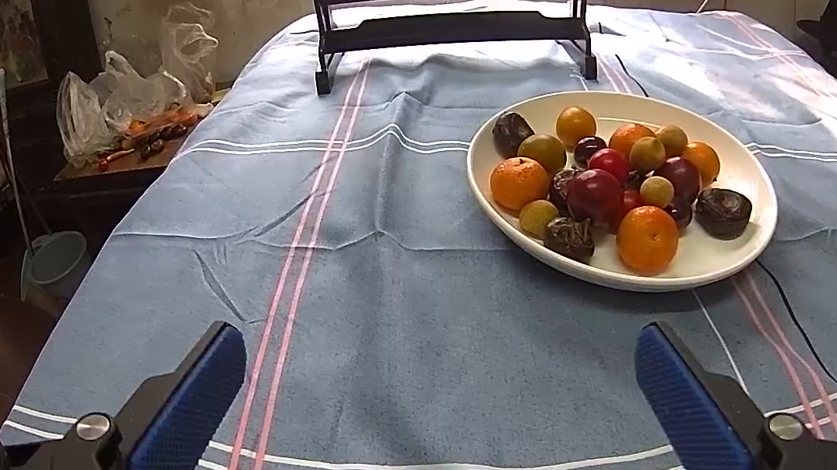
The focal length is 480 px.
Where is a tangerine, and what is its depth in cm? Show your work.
Location: (520, 179)
Edge pixels: (506, 159), (529, 202)
Size in the image = sqrt((529 - 506)^2 + (202 - 159)^2) = 49 px
True size: about 3.6 cm
Distance = focal length * true size / size in the image = 480 * 3.6 / 49 = 35.3 cm
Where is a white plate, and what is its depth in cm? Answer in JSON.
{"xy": [542, 112], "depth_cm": 44.5}
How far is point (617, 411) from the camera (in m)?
0.23
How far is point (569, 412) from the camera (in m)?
0.23
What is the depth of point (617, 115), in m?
0.45
